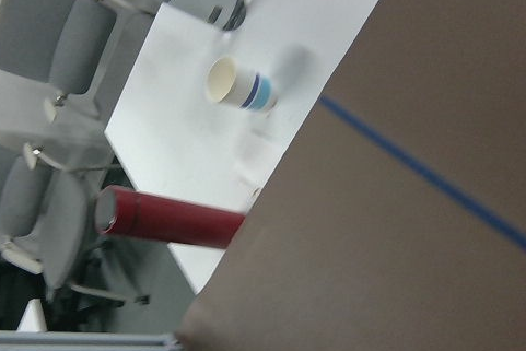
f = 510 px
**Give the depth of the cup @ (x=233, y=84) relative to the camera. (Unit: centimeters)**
74.4 centimeters

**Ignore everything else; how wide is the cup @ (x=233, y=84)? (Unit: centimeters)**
5.8 centimeters

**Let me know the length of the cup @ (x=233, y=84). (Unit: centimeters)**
9.9 centimeters

